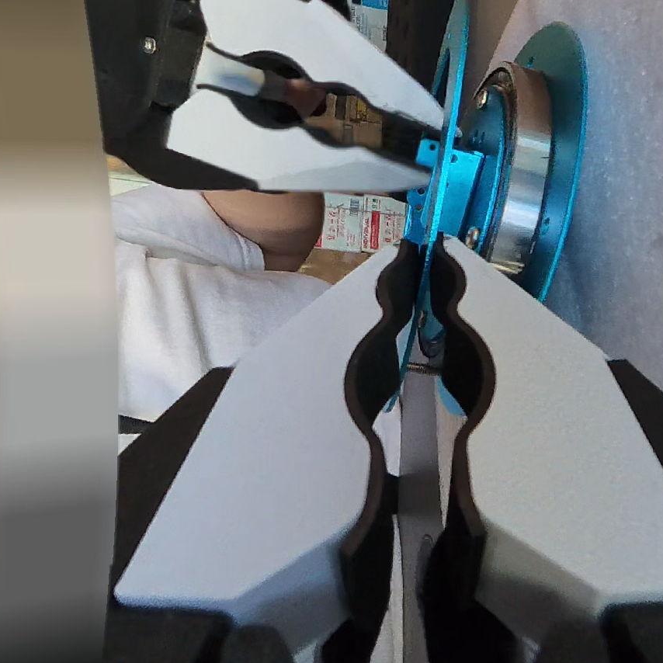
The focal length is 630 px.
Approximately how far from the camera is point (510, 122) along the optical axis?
14.5cm

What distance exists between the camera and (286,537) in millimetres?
73

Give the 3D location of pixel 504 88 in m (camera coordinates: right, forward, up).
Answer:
(0.048, 0.158, 0.065)

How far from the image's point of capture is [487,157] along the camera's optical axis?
0.154m

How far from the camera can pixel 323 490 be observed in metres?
0.078

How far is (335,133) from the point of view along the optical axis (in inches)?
9.08

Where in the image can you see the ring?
[456, 53]

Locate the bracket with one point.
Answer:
(453, 178)

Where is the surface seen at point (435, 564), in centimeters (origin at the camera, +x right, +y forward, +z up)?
(4.6, 26.0, -9.6)

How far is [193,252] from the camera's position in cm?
50.0

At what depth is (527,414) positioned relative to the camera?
84mm

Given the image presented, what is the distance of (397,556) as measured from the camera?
0.329m

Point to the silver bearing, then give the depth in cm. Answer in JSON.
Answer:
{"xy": [526, 166], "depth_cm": 13.7}
